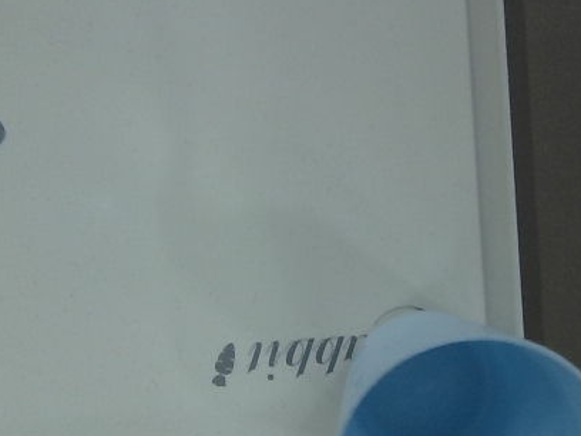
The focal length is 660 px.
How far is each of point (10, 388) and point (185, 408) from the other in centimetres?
6.8

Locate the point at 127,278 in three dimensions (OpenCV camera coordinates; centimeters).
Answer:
(-6.2, 2.3, 25.6)

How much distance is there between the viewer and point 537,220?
0.25 meters

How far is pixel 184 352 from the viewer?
25.7cm

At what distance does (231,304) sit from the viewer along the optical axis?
0.837 ft

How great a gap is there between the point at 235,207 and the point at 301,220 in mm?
25

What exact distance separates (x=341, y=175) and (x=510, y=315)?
0.08m

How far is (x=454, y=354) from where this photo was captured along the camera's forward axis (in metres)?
0.25

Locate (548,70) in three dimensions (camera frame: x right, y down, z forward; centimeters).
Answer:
(9.9, -5.6, 24.9)

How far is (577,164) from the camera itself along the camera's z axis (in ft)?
0.82

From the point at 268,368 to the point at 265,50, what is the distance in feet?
0.40

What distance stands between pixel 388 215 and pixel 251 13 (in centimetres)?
9.2

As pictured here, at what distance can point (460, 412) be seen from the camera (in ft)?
0.82

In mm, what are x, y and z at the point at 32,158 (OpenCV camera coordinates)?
(-98, -23, 255)

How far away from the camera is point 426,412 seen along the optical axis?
25.2 centimetres

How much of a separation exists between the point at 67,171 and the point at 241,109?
0.07m

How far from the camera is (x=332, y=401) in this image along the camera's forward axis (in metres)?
0.26

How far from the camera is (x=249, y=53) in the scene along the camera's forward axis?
0.25 m
